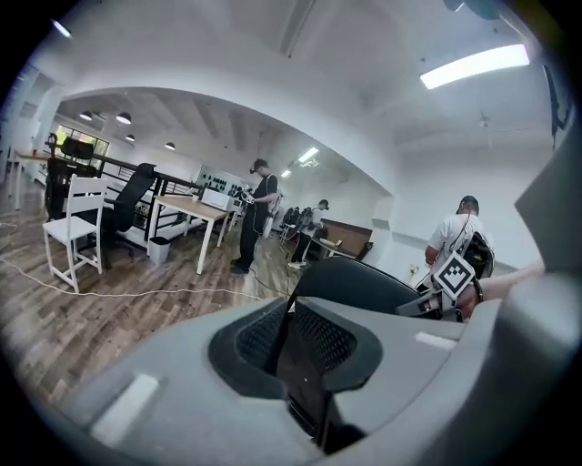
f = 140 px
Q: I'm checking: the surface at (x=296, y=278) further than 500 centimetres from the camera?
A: No.
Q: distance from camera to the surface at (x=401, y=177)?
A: Approximately 233.5 centimetres.
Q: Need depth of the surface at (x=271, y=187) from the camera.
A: Approximately 189.5 centimetres.
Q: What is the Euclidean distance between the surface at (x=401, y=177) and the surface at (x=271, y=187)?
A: Approximately 272.2 centimetres.
